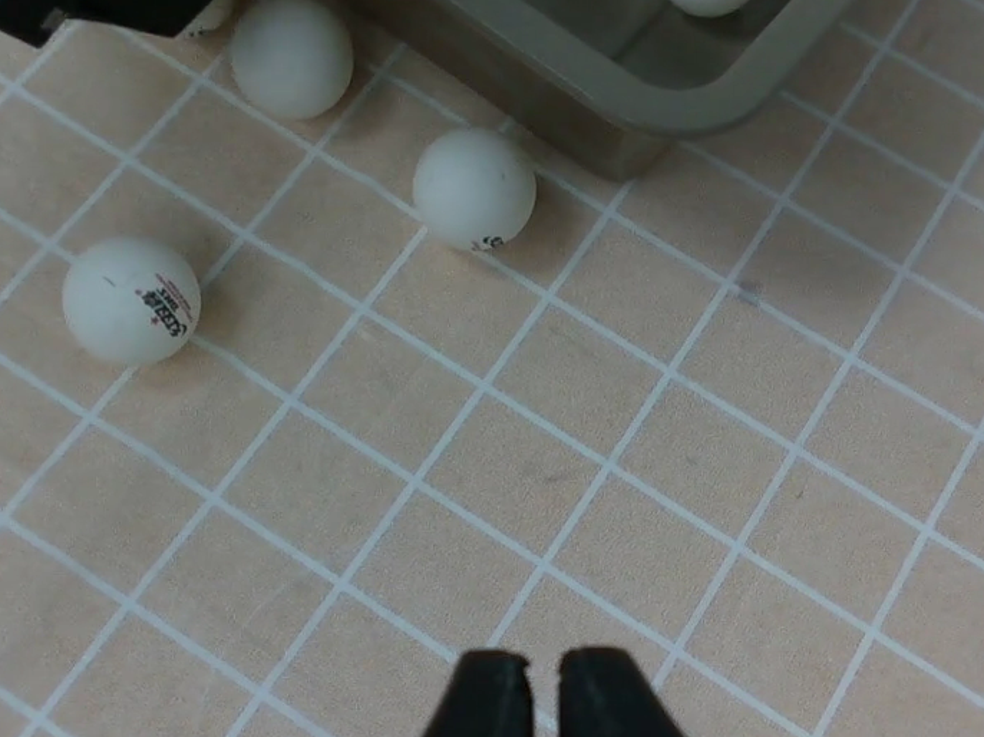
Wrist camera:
(1) open gripper how much for the ball seen at (129, 286)?
[a] 13.1 cm
[b] 8.8 cm
[c] 5.9 cm
[d] 3.9 cm
Solution: d
(2) What's the distance from my viewpoint to the ball seen at (129, 286)?
[a] 38.1 cm
[b] 139.7 cm
[c] 267.6 cm
[d] 72.9 cm
Solution: a
